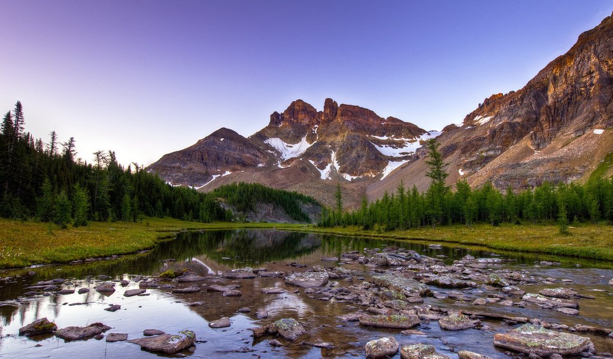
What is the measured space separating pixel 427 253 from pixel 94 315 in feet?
152

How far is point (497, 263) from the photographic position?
127 ft

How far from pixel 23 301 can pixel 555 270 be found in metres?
47.1

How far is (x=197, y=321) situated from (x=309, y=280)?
12571 millimetres

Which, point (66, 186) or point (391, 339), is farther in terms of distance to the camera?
point (66, 186)

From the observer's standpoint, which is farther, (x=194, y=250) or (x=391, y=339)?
(x=194, y=250)

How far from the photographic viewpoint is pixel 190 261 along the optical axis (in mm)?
39906

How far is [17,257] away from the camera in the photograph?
98.8 ft

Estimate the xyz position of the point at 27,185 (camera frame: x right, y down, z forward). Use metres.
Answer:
(-60.55, 1.36, 65.25)

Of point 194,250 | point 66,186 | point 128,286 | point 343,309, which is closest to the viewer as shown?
point 343,309

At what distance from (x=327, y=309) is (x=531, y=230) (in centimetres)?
6929

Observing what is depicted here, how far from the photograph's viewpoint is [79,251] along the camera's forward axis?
120 feet

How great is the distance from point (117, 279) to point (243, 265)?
47.5 feet

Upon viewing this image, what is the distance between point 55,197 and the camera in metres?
59.8

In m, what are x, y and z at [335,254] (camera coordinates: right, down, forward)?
(5.03, 13.01, 52.12)

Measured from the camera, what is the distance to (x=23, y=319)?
51.4 ft

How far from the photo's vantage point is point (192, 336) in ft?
44.8

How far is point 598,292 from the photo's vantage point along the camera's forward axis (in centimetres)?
2284

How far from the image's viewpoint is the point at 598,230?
191ft

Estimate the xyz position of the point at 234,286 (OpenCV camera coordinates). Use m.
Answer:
(-5.99, 8.92, 24.98)

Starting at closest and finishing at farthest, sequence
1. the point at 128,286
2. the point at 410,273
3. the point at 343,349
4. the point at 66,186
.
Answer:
the point at 343,349, the point at 128,286, the point at 410,273, the point at 66,186

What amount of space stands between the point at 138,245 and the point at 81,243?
9743mm

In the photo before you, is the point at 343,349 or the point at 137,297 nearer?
the point at 343,349
